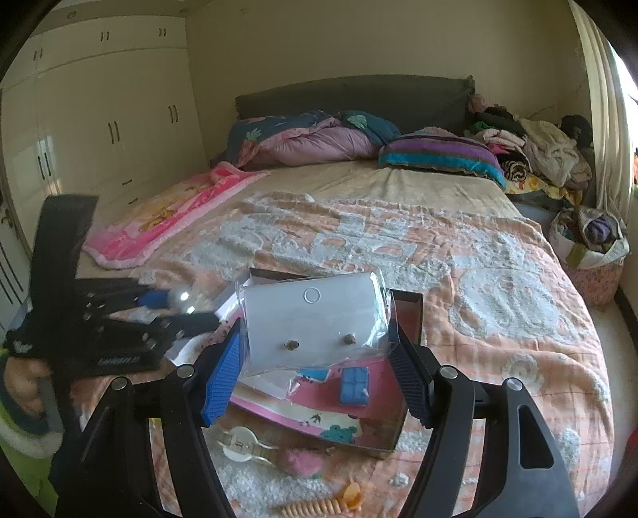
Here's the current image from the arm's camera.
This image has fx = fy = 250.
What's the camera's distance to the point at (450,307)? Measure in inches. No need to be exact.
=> 13
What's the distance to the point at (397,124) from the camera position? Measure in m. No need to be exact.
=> 1.63
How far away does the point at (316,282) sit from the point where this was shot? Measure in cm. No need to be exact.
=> 11
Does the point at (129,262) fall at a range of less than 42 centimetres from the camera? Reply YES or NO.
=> NO
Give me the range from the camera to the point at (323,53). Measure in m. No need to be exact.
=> 1.63
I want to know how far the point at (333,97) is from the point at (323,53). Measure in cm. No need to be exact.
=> 53
